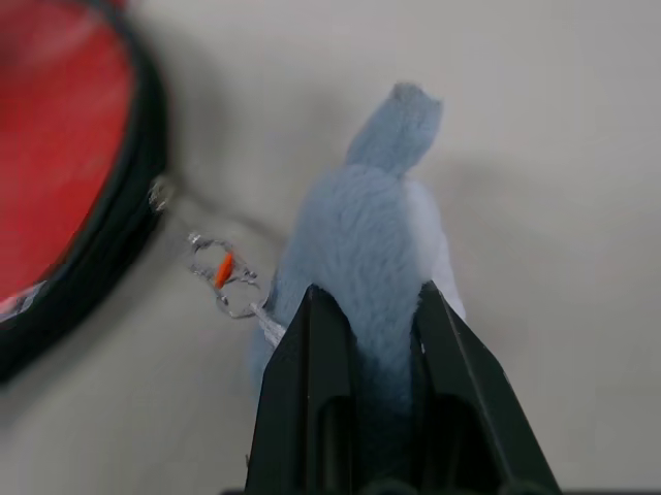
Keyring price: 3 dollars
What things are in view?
Plush charm, metal clasp, red and black item, gripper
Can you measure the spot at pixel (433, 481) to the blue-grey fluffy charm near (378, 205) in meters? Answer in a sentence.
A string stretched from the spot at pixel (433, 481) to the blue-grey fluffy charm near (378, 205) would measure 0.047 m.
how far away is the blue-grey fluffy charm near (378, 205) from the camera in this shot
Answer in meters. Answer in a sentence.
The distance between the lens and the blue-grey fluffy charm near (378, 205) is 0.077 m.
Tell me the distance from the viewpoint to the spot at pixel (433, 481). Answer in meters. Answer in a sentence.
Looking through the camera, the spot at pixel (433, 481) is about 0.063 m away.
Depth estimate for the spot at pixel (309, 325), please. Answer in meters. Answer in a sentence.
The spot at pixel (309, 325) appears at a camera distance of 0.069 m.
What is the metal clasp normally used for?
Attaching things together
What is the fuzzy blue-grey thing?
It is a soft plush charm.
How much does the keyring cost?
3 dollars
